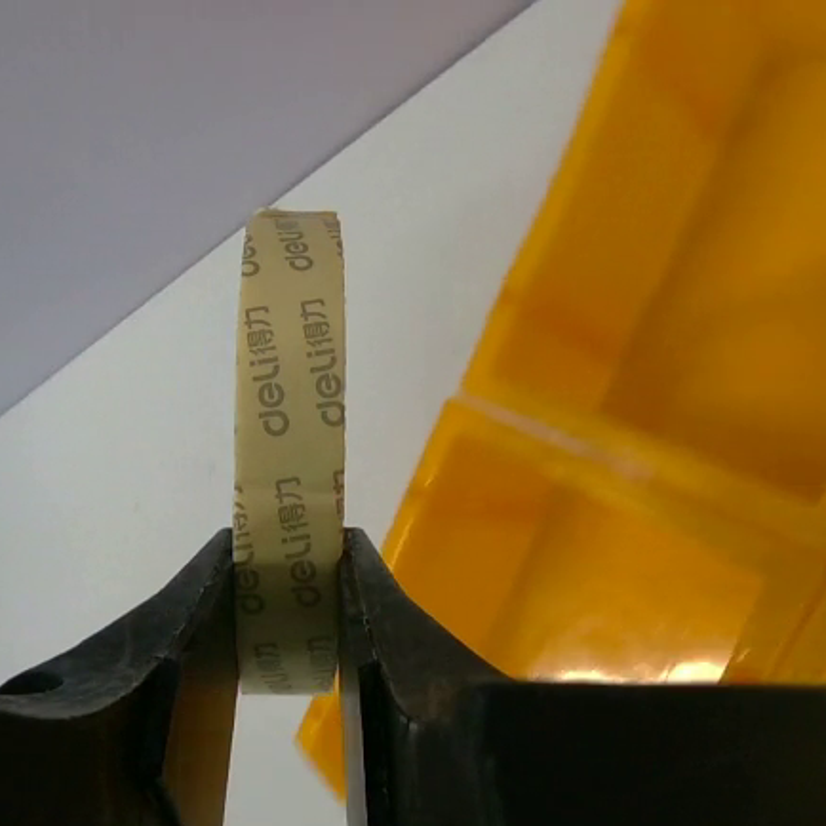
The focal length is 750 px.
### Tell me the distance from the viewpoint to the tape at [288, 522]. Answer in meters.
about 0.124 m

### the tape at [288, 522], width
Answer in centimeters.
about 1.7 cm

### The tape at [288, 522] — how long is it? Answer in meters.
about 0.088 m

